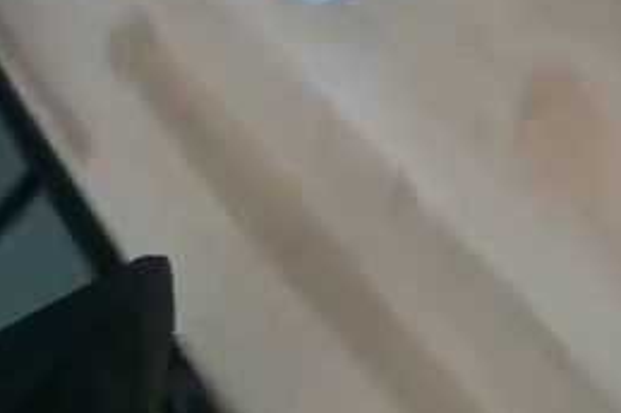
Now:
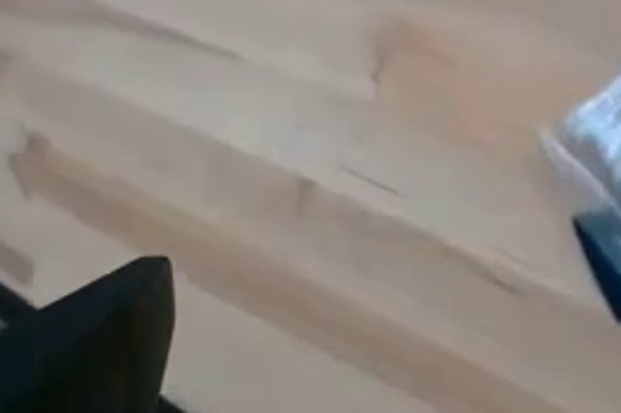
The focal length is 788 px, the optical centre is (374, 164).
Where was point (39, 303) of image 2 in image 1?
[83, 184]
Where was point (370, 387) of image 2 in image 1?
out of view
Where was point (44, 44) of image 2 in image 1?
out of view
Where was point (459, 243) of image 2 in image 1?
[540, 313]
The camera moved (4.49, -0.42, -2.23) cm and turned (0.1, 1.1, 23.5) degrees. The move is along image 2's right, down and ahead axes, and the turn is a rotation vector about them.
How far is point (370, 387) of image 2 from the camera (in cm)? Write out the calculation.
In image 1: out of view, so can't triangulate
Estimated depth ≈ 36.5 cm
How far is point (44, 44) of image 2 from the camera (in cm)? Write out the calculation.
In image 1: out of view, so can't triangulate
Estimated depth ≈ 49.8 cm
